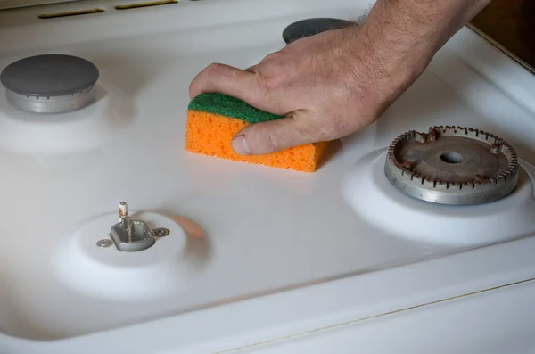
the black burner cap at [312, 28] camera range ... 98 centimetres
the green scrubbing pad at [230, 108] camera range ... 86 centimetres
pixel [118, 107] camera range ... 91 centimetres
the orange sponge at [234, 119] camera range ... 86 centimetres
the round burner cap at [452, 165] camera range ... 80 centimetres
pixel [333, 203] camera range ... 81 centimetres
camera distance difference pixel [412, 107] vs pixel [475, 176] ... 14 centimetres
